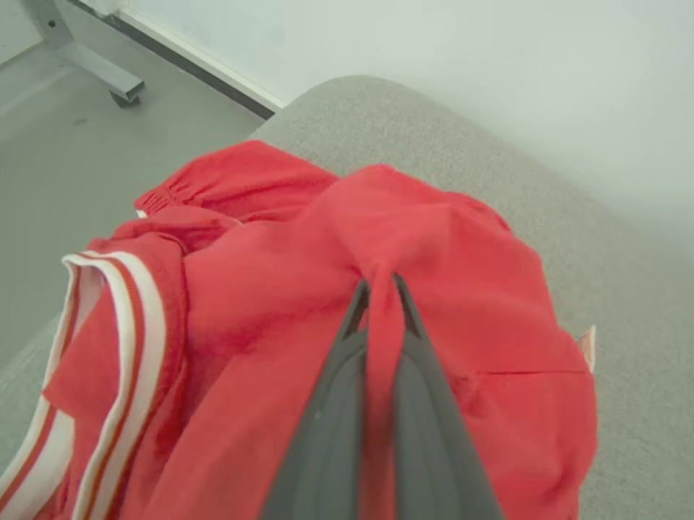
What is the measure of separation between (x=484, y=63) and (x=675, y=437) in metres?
0.398

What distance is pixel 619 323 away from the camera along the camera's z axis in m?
0.261

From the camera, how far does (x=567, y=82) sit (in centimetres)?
36.0

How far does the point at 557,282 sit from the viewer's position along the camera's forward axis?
273 millimetres

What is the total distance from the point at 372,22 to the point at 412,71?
0.071 metres

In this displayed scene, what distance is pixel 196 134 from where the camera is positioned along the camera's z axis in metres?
0.694

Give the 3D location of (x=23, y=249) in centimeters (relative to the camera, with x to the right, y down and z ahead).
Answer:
(-48.4, -1.6, 54.7)

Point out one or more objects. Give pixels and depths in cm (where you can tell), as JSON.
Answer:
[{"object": "metal frame leg", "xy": [93, 68], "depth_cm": 66.7}, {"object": "red garment", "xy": [448, 274]}]

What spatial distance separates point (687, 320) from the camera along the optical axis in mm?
279

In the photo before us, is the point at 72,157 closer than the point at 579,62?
No

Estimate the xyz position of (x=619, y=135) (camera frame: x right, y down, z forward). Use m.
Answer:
(0.308, -0.142, 0.370)

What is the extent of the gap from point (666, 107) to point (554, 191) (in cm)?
15.0

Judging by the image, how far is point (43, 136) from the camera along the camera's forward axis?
64.8 cm

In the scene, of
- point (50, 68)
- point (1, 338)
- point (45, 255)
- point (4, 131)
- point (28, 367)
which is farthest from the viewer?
point (50, 68)

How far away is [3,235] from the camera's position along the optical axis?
55.2 cm

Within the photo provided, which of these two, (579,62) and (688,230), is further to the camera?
(688,230)

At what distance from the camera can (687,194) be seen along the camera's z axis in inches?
14.79

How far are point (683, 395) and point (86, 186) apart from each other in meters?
0.828
